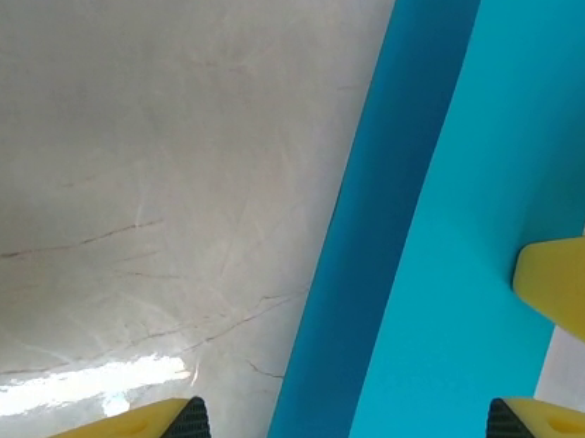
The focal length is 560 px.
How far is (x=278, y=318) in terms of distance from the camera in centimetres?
14.8

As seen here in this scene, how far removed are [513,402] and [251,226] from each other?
73mm

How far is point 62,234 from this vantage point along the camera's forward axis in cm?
10.6

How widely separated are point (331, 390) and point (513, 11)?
12.0 cm

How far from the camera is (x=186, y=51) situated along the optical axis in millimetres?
113

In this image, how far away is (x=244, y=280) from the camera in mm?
138

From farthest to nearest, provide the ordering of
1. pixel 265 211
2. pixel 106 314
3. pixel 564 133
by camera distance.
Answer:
pixel 564 133 > pixel 265 211 > pixel 106 314

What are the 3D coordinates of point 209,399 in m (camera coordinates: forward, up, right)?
(0.139, -0.045, -0.020)

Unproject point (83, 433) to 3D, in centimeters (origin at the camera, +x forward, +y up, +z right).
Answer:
(7.9, -3.0, -2.9)

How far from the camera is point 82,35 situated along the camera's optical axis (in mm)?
100

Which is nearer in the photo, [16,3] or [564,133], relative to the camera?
[16,3]

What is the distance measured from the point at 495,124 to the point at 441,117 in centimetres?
2.2

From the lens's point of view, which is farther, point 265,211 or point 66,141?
point 265,211

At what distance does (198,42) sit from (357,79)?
0.048 meters

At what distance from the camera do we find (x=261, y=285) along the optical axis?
14.1 centimetres

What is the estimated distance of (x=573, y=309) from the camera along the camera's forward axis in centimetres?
13.6

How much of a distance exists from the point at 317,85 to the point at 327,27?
1.4 cm

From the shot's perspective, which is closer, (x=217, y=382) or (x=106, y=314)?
(x=106, y=314)

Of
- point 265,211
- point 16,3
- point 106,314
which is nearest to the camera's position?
point 16,3

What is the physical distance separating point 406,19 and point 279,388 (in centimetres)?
10.8

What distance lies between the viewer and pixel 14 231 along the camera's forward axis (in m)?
0.101

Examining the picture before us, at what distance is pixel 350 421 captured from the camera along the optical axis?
175mm

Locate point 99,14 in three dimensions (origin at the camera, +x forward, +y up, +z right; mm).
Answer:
(101, 36, -34)
